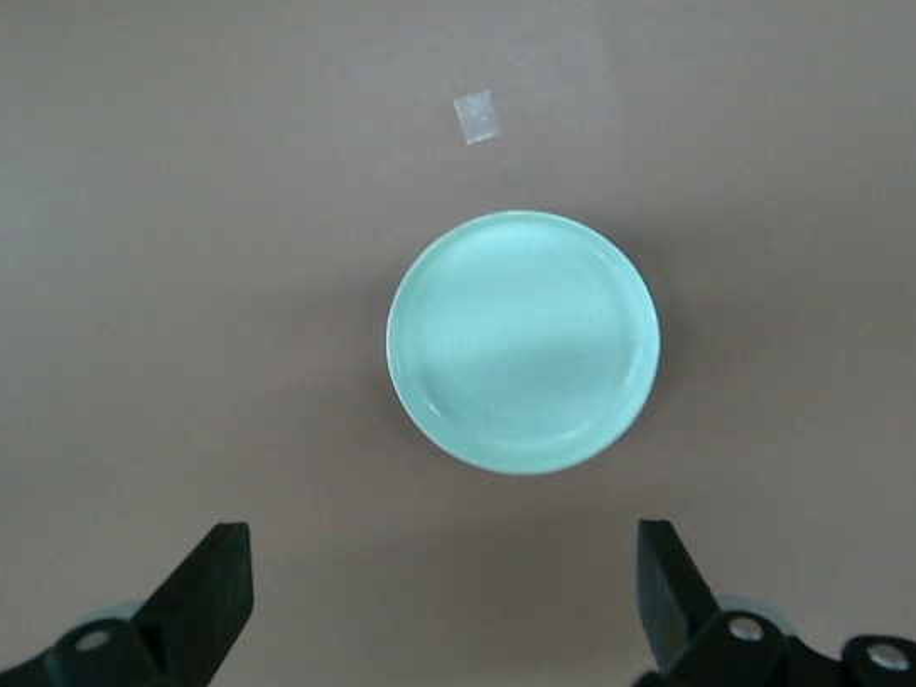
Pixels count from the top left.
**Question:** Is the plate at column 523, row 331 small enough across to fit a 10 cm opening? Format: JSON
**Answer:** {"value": false}

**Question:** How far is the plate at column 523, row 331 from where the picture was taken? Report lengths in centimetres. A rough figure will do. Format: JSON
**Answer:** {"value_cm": 46}

